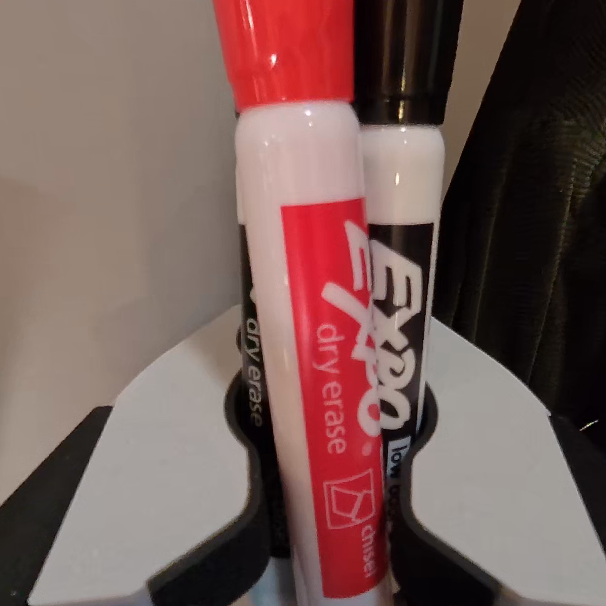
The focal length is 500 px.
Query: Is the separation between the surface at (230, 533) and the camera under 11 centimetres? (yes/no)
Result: yes
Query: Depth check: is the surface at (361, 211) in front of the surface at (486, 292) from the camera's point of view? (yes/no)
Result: yes
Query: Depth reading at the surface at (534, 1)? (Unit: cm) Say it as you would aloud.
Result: twenty centimetres
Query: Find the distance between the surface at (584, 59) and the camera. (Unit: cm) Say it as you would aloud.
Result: twenty centimetres
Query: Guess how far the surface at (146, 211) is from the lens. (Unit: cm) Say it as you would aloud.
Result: fourteen centimetres
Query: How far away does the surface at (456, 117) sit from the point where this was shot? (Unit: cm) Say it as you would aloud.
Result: fifteen centimetres
